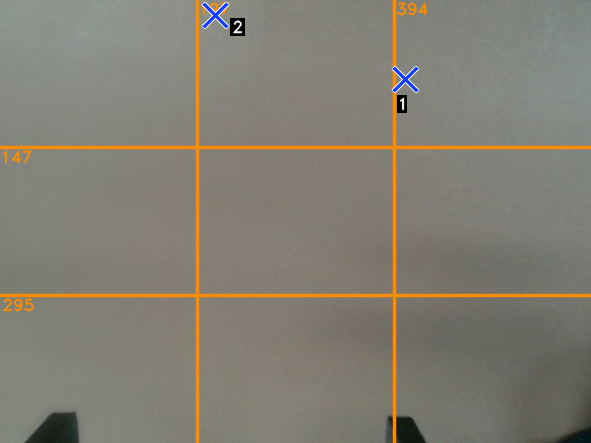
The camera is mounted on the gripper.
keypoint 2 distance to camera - 0.53 m
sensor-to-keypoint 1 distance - 0.55 m
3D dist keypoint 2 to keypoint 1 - 0.21 m
